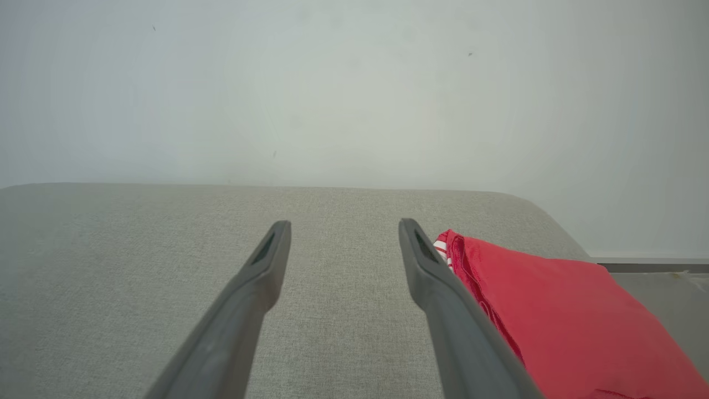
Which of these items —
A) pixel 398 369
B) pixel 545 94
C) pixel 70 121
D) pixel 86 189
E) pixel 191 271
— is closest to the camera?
pixel 398 369

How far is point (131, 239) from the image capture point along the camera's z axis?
334 mm

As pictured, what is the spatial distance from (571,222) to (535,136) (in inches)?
10.42

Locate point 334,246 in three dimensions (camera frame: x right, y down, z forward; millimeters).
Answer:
(-26, 33, 328)

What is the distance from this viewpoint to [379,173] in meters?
0.603

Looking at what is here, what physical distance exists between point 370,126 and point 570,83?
0.376 meters

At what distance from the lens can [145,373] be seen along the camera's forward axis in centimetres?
21.1

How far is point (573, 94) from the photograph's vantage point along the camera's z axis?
1.635 ft

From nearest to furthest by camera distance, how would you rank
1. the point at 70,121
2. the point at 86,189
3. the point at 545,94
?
1. the point at 86,189
2. the point at 545,94
3. the point at 70,121

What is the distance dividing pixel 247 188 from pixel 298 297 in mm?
268

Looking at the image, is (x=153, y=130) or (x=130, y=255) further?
(x=153, y=130)

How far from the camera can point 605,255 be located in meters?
0.709

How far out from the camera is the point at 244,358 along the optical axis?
6.6 cm

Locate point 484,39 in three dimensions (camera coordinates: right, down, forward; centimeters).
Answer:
(22.0, -30.9, 45.8)

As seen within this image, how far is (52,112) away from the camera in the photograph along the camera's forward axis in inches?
21.57

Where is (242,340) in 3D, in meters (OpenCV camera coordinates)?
(-0.028, 0.030, 0.066)

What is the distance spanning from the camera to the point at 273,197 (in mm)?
432

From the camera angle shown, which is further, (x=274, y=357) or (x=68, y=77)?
(x=68, y=77)

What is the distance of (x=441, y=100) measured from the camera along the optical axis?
1.688 feet

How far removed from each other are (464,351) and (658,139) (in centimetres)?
78.5

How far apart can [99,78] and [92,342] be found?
551mm

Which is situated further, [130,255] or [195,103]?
[195,103]

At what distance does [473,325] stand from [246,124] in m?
0.591
